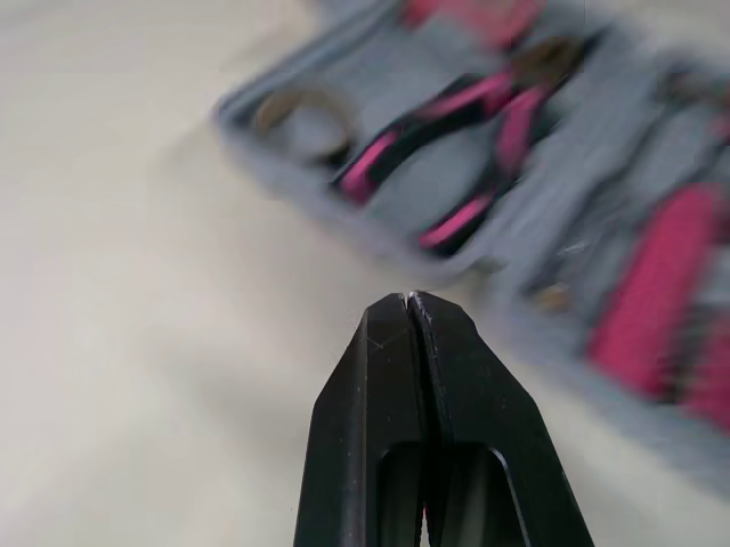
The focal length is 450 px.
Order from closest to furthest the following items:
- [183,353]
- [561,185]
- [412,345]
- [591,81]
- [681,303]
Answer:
[412,345] < [183,353] < [681,303] < [561,185] < [591,81]

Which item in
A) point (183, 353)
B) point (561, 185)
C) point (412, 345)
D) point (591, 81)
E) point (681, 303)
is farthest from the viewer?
point (591, 81)

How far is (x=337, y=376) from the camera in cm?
7.1

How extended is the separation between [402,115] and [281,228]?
7.5 cm

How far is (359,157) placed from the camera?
177 mm

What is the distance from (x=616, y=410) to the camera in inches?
5.72

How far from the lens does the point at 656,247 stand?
17.1cm

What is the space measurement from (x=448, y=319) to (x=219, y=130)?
14.9cm

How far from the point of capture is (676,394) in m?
0.14

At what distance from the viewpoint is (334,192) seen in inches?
6.72

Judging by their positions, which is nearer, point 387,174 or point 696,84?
point 387,174

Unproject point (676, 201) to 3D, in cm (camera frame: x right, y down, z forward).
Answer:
(12.9, -3.0, 18.5)

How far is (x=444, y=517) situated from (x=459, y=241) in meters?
0.11

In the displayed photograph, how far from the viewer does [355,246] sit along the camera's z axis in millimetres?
165

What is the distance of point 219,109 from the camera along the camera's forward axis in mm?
188

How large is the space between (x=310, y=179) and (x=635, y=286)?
128mm

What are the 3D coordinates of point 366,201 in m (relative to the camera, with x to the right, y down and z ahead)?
(-0.001, -0.027, 0.171)

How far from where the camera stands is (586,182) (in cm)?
19.1

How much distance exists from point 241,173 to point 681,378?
173 millimetres

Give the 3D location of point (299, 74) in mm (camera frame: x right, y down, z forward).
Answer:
(-31, -89, 199)

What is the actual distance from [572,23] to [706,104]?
0.263ft

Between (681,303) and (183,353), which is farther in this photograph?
(681,303)

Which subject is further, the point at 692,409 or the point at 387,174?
the point at 387,174
